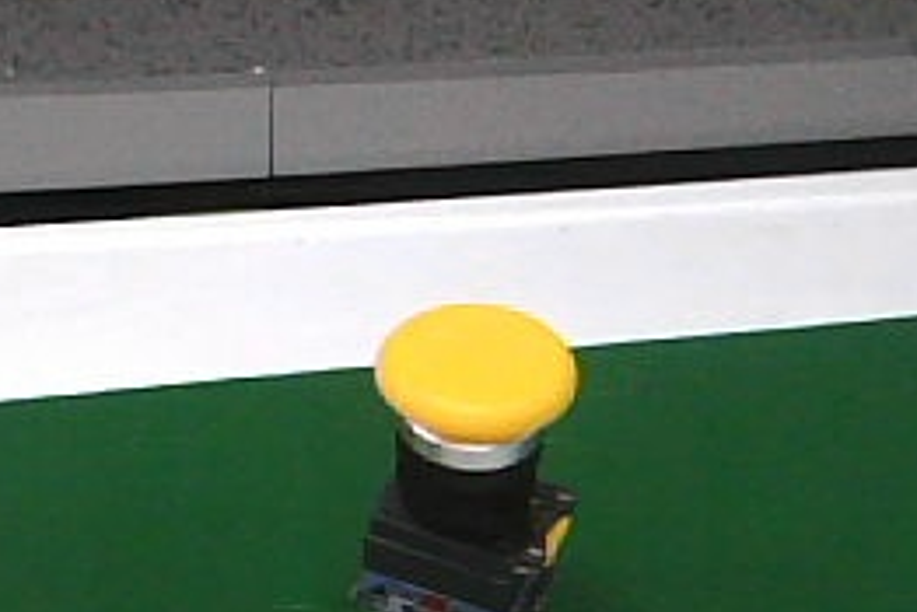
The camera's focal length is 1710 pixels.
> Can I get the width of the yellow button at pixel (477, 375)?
0.037 m.
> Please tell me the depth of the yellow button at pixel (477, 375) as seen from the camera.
0.322 m.
